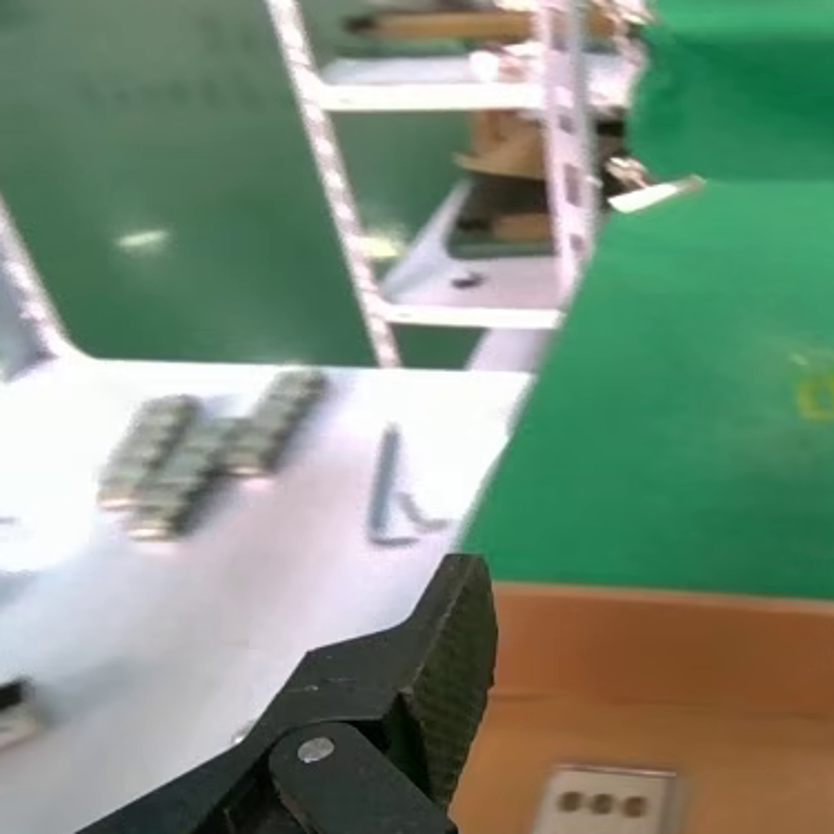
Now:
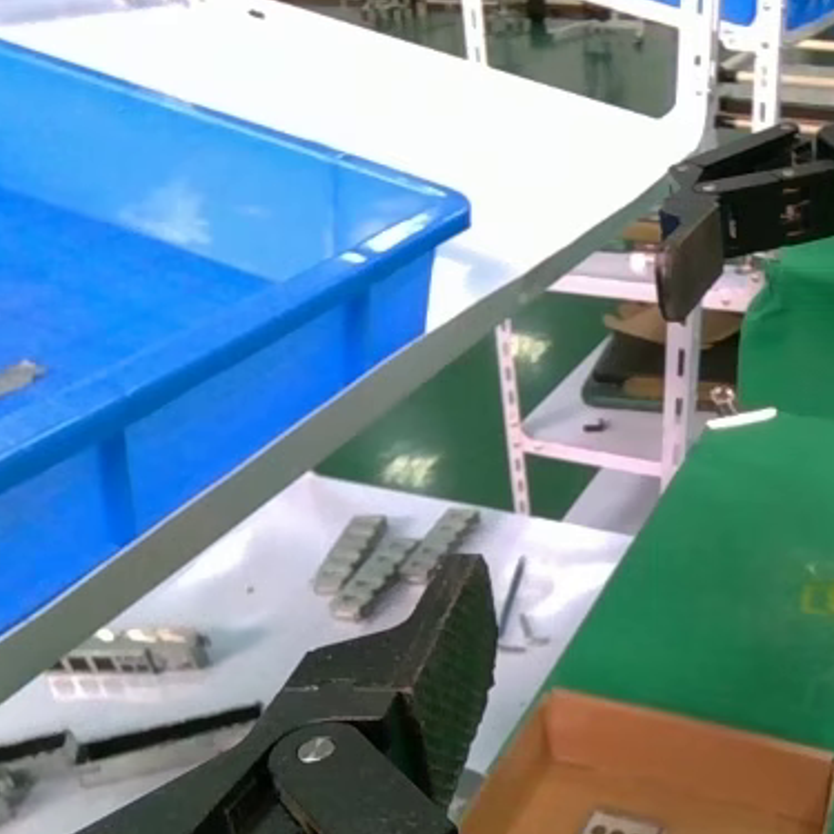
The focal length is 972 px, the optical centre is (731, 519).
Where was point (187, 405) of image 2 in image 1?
out of view
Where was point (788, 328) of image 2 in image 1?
[685, 108]
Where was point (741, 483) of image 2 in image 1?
[678, 266]
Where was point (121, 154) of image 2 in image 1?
out of view
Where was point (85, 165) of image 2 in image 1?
out of view
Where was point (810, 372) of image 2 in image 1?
[719, 162]
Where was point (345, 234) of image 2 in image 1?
out of view
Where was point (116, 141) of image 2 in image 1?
out of view
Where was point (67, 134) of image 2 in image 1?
out of view
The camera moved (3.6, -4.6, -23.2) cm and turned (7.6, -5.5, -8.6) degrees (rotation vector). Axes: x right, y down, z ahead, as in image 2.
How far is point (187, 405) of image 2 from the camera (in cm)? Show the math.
In image 1: out of view, so can't triangulate
Depth ≈ 31.2 cm
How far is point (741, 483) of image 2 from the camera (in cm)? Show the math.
In image 1: (678, 266)
Lens distortion: small
Corrected for the turn = (678, 266) rotated by (-7.6, 5.5, 8.6) degrees = (799, 401)
Parallax in y = 401 - 483 = -82 px
Pixels from centre = 401 - 519 = -118 px
Depth = (focal length * move down - pixels from centre * move ahead) / parallax = (972 * (-4.6) - (-118) * (-23.2)) / (-82) = (-4471.2 - 2737.6) / (-82) = -7208.8 / (-82) = 87.9 cm
